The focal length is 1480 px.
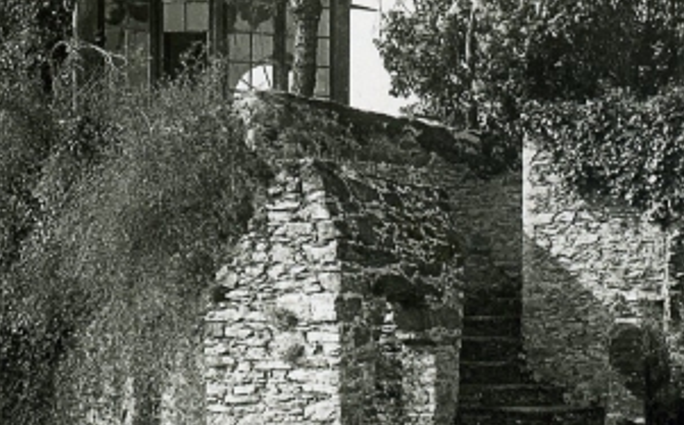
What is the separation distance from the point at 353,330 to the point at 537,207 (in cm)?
364

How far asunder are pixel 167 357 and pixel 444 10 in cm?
902

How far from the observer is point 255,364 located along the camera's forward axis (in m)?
13.5

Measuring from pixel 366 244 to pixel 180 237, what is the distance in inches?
67.7

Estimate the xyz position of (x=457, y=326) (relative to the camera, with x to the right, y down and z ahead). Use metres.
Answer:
(1.11, 1.09, 14.15)

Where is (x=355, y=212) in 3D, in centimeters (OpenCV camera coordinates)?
(13, 0, 1349)

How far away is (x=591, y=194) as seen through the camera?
619 inches

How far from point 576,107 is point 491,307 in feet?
8.11

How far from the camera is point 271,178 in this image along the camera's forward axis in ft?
44.5

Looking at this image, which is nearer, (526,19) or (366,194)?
(366,194)

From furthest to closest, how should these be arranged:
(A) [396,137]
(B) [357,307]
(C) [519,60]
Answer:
(C) [519,60]
(A) [396,137]
(B) [357,307]

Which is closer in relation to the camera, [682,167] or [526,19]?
[682,167]

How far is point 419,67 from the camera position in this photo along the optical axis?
71.0ft

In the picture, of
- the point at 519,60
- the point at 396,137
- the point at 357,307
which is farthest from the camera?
the point at 519,60

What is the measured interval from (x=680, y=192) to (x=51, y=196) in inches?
247

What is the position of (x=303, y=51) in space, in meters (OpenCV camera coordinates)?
(-0.46, -1.95, 18.24)

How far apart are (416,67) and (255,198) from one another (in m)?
8.51

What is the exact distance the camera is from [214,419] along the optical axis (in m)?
13.5

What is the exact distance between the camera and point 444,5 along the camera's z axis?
21.3 metres

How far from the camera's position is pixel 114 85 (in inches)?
597

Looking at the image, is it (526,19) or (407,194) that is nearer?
(407,194)

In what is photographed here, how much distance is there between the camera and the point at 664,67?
20067mm

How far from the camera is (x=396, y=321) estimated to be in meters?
13.4
